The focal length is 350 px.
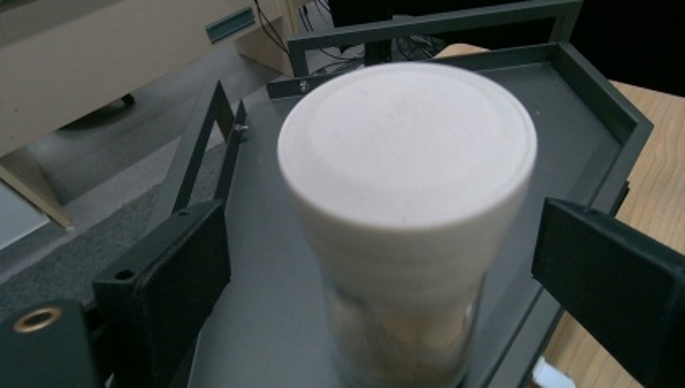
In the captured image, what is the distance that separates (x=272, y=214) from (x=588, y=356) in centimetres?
24.9

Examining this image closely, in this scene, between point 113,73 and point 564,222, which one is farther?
point 113,73

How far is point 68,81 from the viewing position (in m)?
1.13

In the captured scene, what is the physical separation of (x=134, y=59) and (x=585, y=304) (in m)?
1.50

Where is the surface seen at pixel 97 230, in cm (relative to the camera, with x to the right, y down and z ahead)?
(-93.0, 13.6, 132.2)

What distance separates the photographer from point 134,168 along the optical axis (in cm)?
155.6

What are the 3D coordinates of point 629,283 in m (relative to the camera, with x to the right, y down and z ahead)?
(0.058, 0.018, 0.070)

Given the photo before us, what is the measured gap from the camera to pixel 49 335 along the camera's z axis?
0.171ft

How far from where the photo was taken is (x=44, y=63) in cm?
106.6

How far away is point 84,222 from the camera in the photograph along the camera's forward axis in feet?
4.46

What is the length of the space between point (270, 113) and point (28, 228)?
1430 millimetres

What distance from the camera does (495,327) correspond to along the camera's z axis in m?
0.19

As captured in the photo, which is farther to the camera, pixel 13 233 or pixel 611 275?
pixel 13 233

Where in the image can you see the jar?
(407, 186)

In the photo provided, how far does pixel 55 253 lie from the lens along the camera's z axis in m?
1.27

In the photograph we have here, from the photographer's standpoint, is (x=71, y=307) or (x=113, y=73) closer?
(x=71, y=307)

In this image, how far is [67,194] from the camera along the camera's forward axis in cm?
148.2

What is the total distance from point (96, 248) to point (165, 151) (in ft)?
1.75
